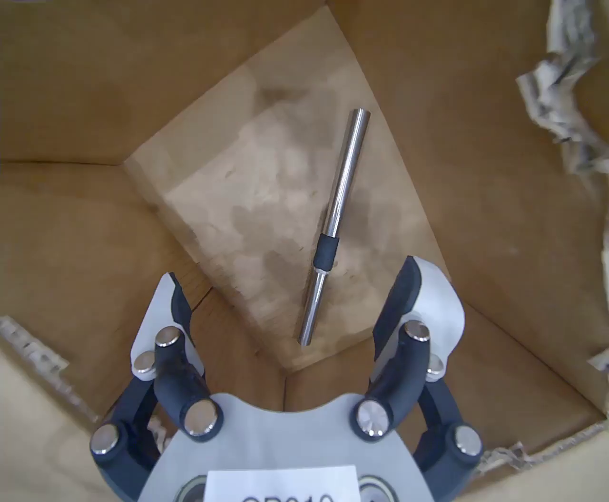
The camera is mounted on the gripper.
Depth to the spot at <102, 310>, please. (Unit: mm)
135
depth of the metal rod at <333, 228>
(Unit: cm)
21.2
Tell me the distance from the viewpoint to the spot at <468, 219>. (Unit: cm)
15.3
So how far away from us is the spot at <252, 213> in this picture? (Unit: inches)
8.7
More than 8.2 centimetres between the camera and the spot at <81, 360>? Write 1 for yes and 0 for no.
1
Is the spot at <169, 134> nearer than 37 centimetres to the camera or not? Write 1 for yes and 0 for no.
1
